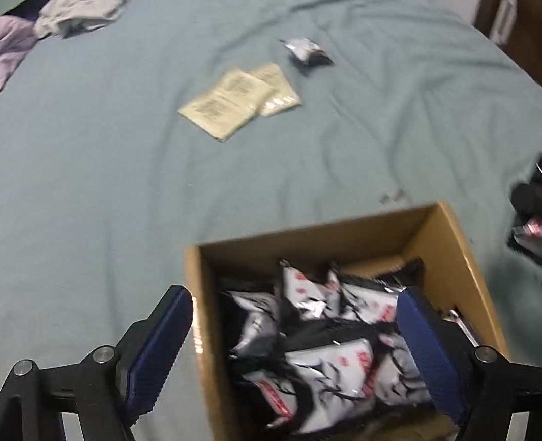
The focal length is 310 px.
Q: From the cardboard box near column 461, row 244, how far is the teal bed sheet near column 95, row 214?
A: About 31.6 cm apart.
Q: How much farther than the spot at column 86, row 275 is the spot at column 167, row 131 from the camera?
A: About 8.4 cm further away.
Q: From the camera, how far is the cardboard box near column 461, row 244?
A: Looks like 17.9 cm.
